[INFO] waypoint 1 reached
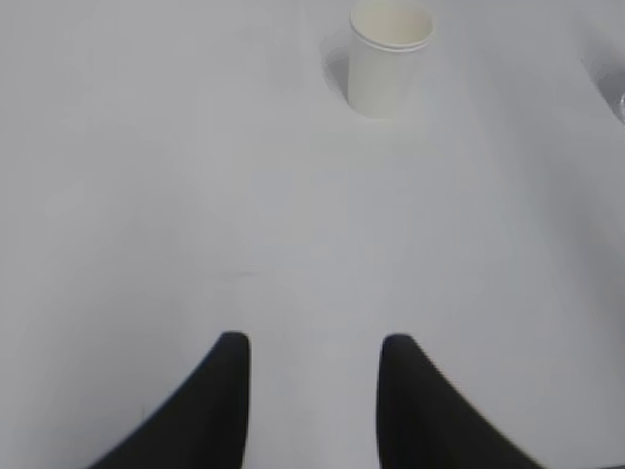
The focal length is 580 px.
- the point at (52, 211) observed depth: 42 cm
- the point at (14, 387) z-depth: 34 cm
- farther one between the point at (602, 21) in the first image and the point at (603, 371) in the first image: The point at (602, 21) in the first image
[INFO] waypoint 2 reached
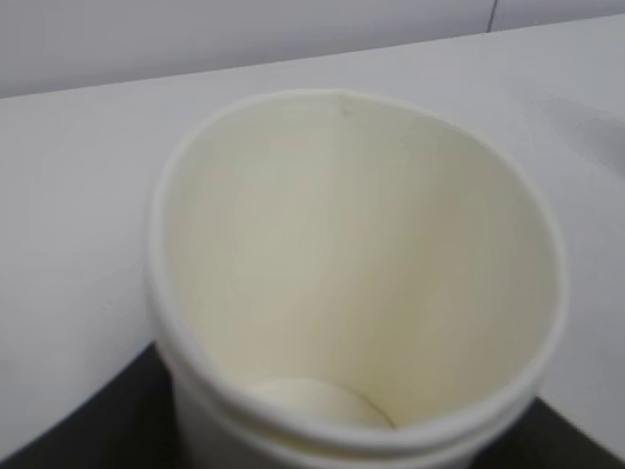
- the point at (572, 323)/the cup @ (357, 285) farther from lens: The point at (572, 323)
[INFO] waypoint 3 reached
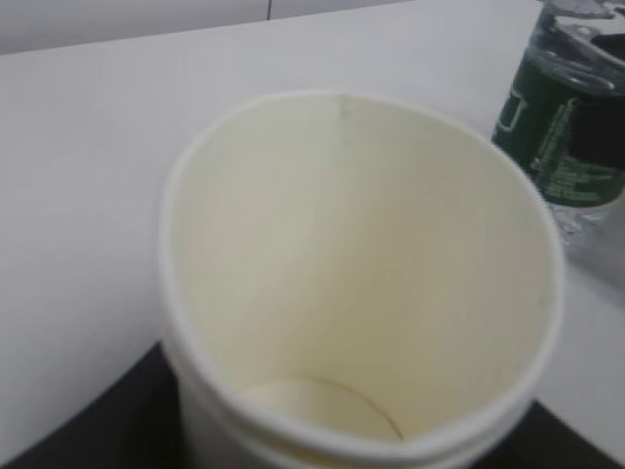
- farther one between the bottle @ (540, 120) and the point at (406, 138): The bottle @ (540, 120)
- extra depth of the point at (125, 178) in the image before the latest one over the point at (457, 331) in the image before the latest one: 12 cm
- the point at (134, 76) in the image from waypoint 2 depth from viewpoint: 33 cm
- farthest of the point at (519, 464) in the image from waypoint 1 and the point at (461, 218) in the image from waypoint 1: The point at (461, 218) in the image from waypoint 1
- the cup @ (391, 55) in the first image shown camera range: 45 cm
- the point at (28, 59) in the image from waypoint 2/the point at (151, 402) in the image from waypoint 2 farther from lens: The point at (28, 59) in the image from waypoint 2
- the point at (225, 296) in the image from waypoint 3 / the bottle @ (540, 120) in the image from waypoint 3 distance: 16 cm
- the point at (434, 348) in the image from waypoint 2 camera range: 13 cm
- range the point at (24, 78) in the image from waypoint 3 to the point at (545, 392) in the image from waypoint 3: 28 cm
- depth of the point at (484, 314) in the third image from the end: 40 cm
